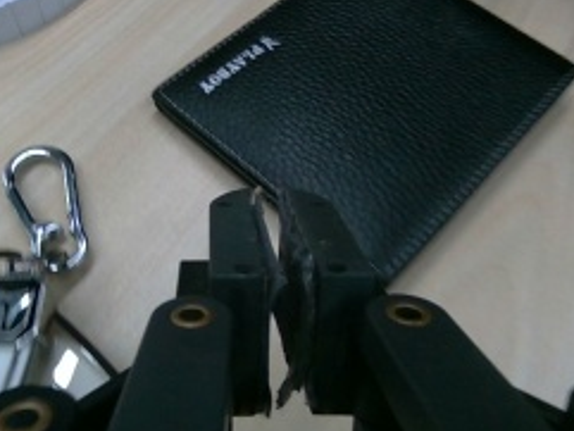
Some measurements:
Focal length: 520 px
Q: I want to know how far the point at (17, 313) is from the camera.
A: About 11.9 centimetres
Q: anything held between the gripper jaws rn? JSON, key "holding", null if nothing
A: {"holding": null}
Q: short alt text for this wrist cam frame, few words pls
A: Gripper over a desk with a wallet and metal clip
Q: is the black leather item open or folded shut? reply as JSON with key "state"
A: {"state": "folded shut"}
